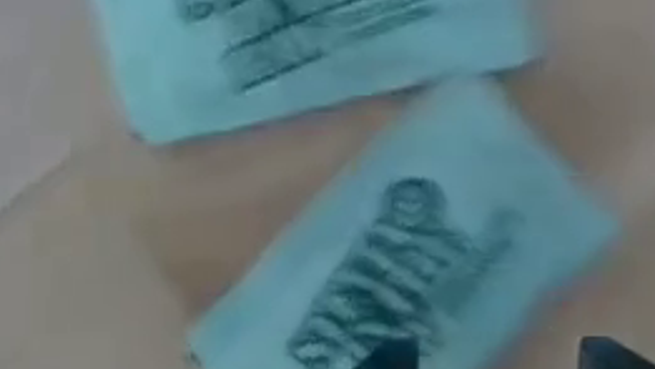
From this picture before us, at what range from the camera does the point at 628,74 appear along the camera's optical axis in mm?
117

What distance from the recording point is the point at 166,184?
0.13 m

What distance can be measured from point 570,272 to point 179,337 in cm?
6.1

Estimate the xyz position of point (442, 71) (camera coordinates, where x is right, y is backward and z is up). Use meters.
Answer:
(0.017, -0.119, 0.016)

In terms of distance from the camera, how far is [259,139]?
12.5 cm

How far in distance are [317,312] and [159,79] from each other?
0.139ft

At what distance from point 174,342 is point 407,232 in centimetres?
4.0

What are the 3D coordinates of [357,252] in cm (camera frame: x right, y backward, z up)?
(0.5, -12.1, -1.0)

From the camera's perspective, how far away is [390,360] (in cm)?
9.6

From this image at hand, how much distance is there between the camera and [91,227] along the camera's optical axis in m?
0.13

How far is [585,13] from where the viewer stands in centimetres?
11.8

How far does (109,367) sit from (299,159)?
44mm

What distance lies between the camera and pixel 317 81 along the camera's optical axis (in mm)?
122

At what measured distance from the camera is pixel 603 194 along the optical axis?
118 millimetres

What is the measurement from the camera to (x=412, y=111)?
120 millimetres

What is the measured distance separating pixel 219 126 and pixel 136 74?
0.59 inches

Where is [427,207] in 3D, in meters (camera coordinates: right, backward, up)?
(0.015, -0.120, -0.003)
